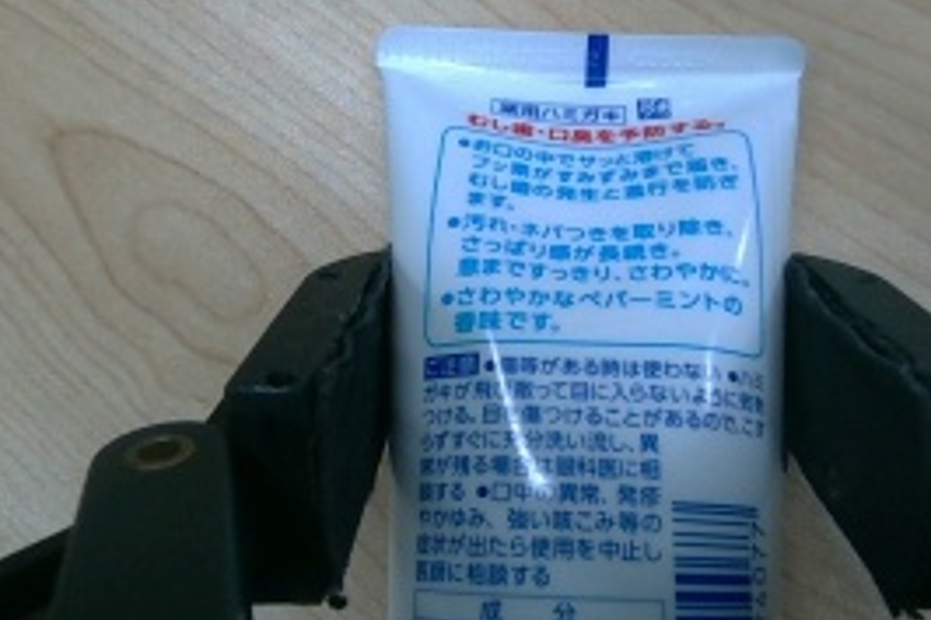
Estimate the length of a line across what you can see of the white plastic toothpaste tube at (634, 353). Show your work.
True span: about 4.0 cm
Edge pixels: (397, 353), (778, 353)
Span in the image = 778 - 397 = 381 px
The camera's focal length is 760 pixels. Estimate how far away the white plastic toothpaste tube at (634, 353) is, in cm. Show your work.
Distance = focal length * true span / span in the image = 760 * 4.0 / 381 = 8.0 cm
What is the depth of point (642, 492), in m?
0.070
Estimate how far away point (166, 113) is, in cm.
12.0
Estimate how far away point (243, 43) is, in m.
0.122
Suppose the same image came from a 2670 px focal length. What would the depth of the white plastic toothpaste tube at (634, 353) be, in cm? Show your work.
Distance = focal length * true span / span in the image = 2670 * 4.0 / 381 = 28.0 cm
